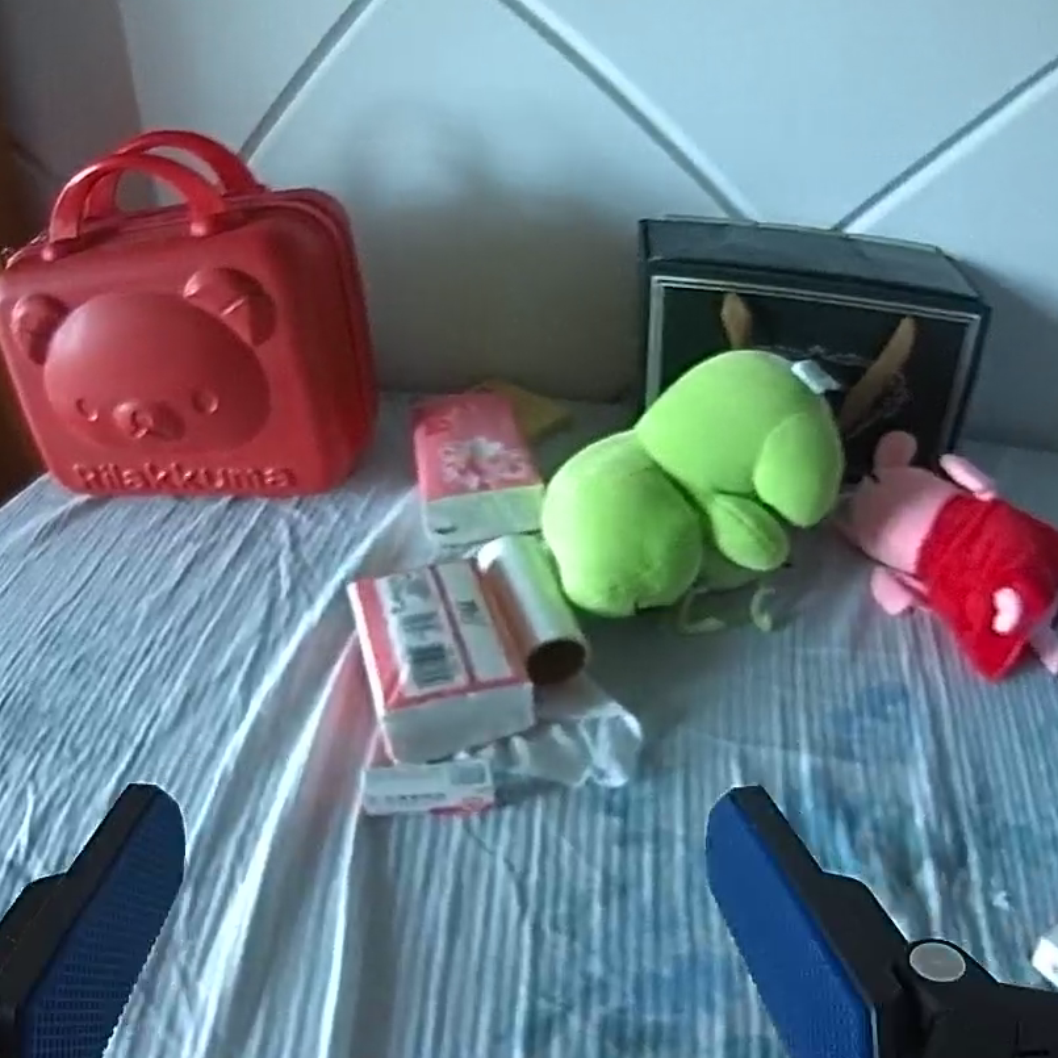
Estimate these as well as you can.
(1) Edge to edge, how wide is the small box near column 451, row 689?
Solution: approx. 7.9 cm
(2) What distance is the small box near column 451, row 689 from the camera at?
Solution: approx. 43.0 cm
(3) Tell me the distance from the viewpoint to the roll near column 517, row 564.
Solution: approx. 50.8 cm
